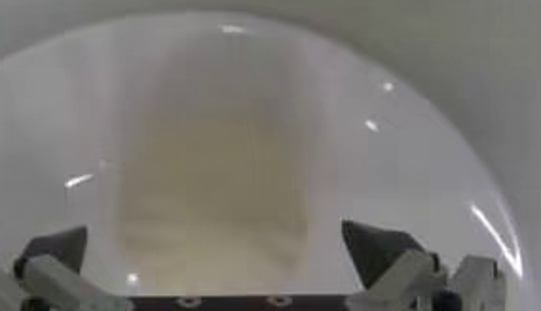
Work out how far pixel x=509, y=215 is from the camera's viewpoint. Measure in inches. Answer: 11.6 in from the camera.
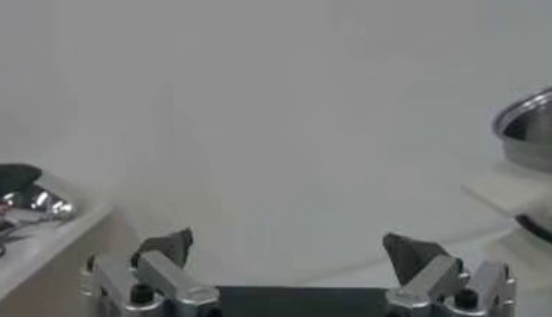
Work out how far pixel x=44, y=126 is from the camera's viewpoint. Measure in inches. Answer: 28.4 in from the camera.
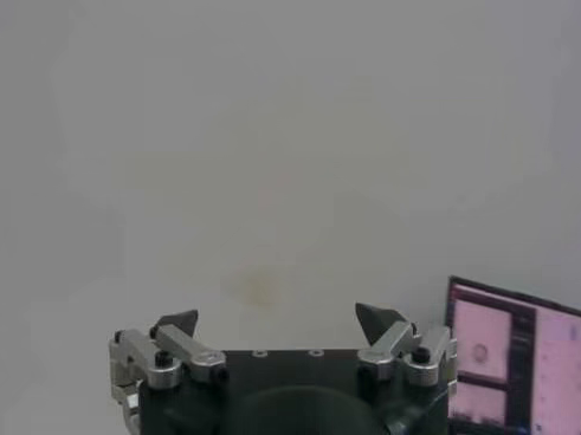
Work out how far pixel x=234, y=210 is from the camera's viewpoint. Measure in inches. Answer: 26.9 in from the camera.
